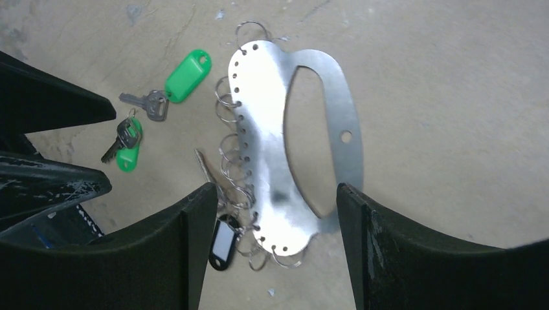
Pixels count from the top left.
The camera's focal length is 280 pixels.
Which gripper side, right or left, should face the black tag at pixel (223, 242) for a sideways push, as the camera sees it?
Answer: left
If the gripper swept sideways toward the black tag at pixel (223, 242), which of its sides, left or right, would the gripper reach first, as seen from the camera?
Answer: right
